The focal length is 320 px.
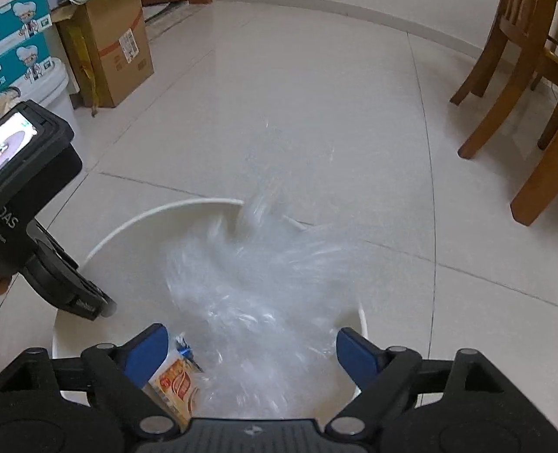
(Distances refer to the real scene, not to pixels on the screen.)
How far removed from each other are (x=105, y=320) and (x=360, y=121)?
77.9 centimetres

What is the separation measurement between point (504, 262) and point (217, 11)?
1.655 metres

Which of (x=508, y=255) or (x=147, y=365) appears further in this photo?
(x=508, y=255)

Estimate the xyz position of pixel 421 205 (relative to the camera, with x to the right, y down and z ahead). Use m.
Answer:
(0.316, -0.052, 0.666)

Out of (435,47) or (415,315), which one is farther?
(435,47)

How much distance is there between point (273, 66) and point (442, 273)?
32.07 inches

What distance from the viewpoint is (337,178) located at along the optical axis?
27.09 inches

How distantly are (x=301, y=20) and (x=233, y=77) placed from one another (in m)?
0.734

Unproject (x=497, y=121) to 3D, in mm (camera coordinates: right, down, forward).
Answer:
(574, -287, 675)

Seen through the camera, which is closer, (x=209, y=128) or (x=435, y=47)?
(x=209, y=128)

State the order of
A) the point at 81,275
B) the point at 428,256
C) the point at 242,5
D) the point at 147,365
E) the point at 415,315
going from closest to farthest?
1. the point at 147,365
2. the point at 81,275
3. the point at 415,315
4. the point at 428,256
5. the point at 242,5

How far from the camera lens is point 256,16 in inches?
53.29

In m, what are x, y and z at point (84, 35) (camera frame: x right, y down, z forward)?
(-0.473, -0.504, 0.606)

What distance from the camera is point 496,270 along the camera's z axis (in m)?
0.583

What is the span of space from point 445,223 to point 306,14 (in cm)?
136.1

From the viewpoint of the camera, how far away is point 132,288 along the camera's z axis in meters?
0.288

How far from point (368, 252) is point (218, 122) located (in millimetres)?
480

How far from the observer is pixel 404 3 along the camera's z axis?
4.394ft

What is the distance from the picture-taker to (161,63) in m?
0.986

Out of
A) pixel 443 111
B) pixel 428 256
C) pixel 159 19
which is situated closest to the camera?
pixel 428 256

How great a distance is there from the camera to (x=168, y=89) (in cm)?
87.4

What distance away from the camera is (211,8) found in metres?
1.432

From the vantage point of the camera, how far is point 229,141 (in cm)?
73.2
